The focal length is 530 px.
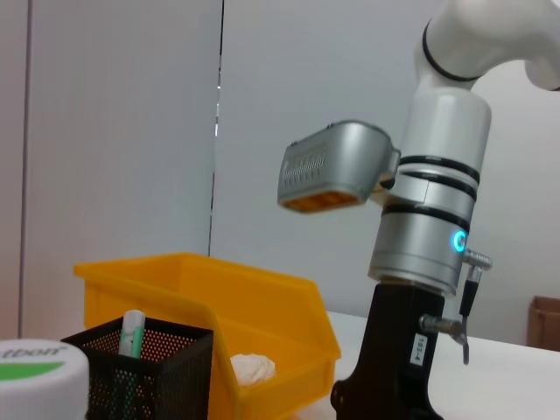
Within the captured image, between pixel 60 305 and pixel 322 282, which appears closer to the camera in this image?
pixel 60 305

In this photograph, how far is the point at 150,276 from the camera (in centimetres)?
57.3

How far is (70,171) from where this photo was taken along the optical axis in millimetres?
628

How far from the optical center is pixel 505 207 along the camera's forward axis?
2.25 metres

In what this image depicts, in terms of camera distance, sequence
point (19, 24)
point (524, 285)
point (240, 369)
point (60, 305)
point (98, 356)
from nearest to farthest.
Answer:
point (98, 356)
point (240, 369)
point (19, 24)
point (60, 305)
point (524, 285)

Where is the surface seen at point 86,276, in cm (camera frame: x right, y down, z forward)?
(-17.5, 6.0, 50.1)

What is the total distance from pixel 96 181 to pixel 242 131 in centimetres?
32.5

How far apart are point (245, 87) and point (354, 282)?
382 millimetres

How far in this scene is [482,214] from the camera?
2283 mm

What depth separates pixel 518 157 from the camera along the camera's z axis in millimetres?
2217

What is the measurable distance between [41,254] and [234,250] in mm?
397

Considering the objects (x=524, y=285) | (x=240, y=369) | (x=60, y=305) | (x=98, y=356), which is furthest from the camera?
(x=524, y=285)

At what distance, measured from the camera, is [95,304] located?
501 mm

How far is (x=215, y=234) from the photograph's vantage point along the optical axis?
0.96 meters

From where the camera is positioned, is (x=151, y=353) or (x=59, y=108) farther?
(x=59, y=108)

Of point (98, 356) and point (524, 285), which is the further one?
point (524, 285)

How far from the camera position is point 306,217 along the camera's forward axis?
2.952ft

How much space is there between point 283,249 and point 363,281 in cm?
14.6

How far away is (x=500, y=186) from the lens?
7.378 ft

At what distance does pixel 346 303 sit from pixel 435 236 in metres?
0.56

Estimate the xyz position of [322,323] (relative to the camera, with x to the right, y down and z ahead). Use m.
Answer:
(0.045, 0.103, 0.493)

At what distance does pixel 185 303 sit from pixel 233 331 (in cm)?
15.7

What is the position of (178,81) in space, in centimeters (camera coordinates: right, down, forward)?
(-14.6, -20.1, 82.4)
